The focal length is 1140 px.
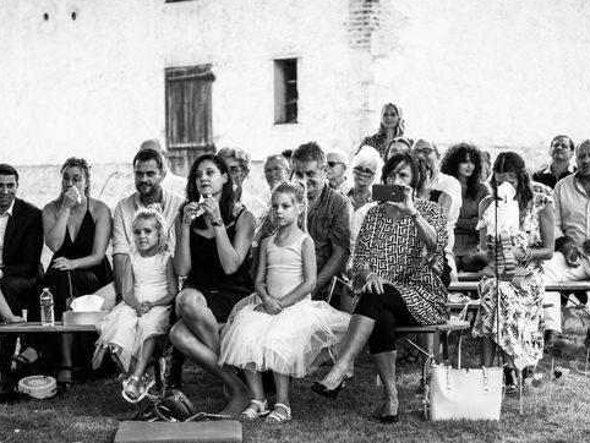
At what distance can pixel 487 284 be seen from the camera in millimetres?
7035

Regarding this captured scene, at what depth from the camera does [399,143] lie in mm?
8085

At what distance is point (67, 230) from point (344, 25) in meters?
10.9

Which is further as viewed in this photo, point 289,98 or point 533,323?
point 289,98

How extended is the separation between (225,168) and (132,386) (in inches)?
56.4

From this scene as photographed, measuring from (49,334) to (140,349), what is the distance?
1.07 meters

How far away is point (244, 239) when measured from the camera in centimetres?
684

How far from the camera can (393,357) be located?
6234 mm

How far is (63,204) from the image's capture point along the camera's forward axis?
7646mm

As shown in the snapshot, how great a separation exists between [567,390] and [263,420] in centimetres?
186

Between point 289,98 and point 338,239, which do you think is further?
point 289,98

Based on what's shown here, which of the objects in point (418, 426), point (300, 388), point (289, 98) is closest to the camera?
point (418, 426)

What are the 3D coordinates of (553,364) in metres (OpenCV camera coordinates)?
(1.70, 0.94, 7.50)

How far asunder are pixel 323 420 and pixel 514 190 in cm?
201

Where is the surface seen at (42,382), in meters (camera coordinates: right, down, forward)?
(-1.54, 0.98, 6.92)

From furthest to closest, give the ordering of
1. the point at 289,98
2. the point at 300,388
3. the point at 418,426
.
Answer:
the point at 289,98, the point at 300,388, the point at 418,426

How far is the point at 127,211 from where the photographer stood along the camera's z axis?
7.65 metres

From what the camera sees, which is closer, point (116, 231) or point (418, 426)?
point (418, 426)

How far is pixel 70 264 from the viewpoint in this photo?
751 centimetres

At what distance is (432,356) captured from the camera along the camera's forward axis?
20.8ft

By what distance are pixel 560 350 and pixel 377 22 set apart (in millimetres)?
11029

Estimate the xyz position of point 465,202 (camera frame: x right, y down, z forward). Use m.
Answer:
(1.31, -0.14, 8.74)

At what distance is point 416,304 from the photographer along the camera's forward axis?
632 centimetres
